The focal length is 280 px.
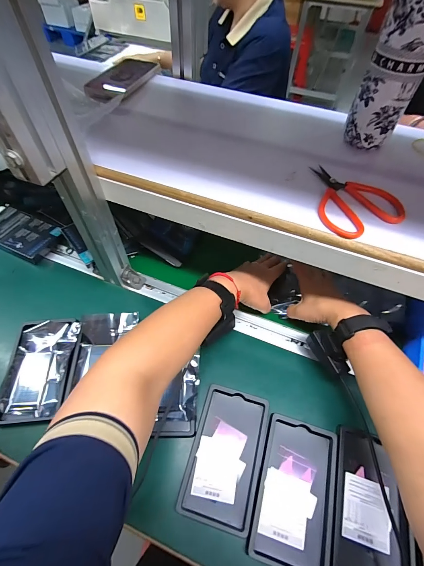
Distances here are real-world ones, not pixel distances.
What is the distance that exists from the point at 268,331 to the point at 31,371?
39.1 cm

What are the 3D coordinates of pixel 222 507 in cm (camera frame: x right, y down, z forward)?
(1.3, 28.4, 35.3)

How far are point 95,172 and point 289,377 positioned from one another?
16.60 inches

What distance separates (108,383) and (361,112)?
1.488 feet

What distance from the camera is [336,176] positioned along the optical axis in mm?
368

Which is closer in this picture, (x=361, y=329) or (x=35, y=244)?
(x=361, y=329)

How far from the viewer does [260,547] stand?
0.330 meters

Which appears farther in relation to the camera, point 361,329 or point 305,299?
point 305,299

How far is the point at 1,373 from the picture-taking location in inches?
16.64

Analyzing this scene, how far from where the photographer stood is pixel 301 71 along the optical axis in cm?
228.5

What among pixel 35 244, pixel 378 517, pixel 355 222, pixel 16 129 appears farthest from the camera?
pixel 35 244

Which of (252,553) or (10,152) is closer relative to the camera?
(10,152)

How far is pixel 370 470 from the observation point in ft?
1.243

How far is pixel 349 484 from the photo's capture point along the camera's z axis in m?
0.369

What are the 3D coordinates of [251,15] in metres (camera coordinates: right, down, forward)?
(0.104, -0.698, 0.731)

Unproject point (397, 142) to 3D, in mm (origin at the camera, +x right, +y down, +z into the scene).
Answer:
(279, -211, 420)

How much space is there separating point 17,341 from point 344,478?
20.66 inches

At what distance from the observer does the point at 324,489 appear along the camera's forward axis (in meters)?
0.366

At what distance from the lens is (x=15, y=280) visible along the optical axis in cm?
52.2

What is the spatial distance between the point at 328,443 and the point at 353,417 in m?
0.053

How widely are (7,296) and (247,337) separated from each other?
1.411ft

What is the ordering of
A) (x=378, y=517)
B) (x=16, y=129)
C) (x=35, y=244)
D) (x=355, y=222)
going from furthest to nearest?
(x=35, y=244)
(x=378, y=517)
(x=355, y=222)
(x=16, y=129)

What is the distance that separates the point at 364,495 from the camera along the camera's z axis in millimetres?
361
